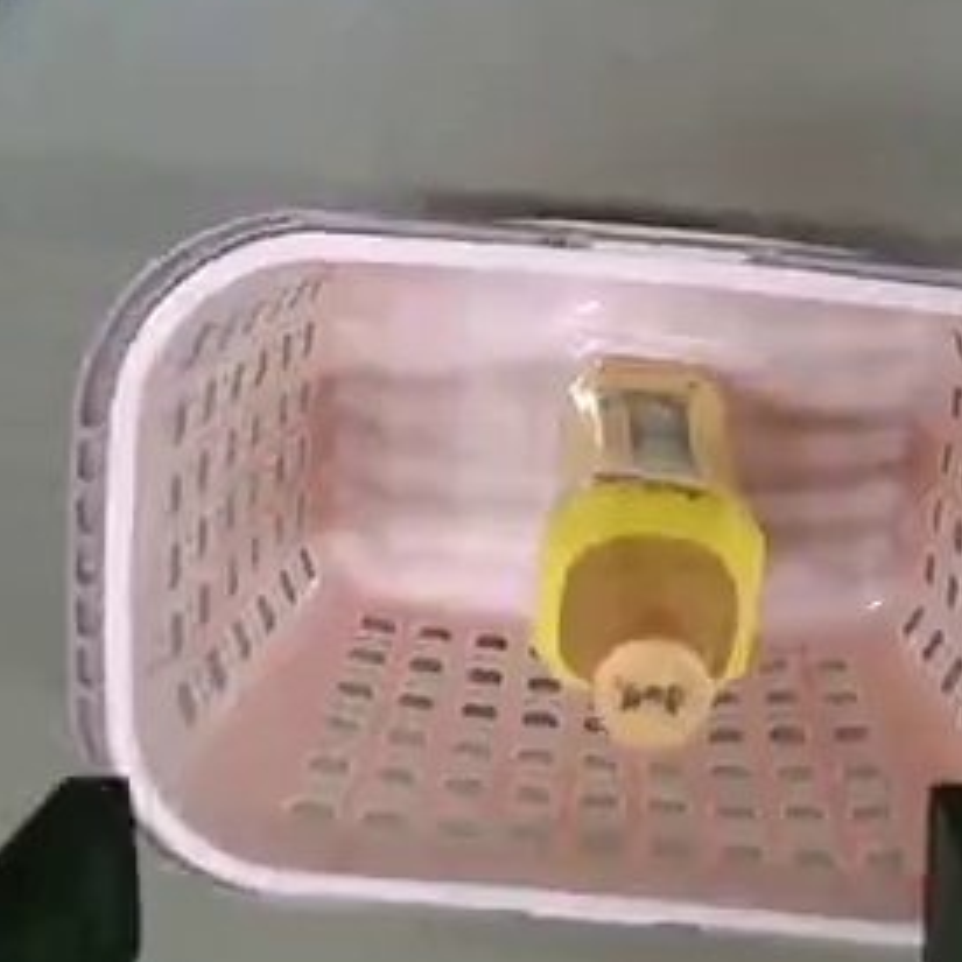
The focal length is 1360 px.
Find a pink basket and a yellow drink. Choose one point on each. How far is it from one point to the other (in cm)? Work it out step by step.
Pink basket: pixel (187, 554), depth ~ 40.8 cm
Yellow drink: pixel (634, 554), depth ~ 35.1 cm
Difference across the image ~ 13.4 cm
Depth difference = 40.8 - 35.1 = 5.7 cm
Total distance = sqrt(difference across the image**2 + depth difference**2) = sqrt(13.4**2 + 5.7**2) = 14.6 cm
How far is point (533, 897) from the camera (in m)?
0.39
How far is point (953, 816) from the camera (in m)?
0.13
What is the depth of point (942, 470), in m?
0.51
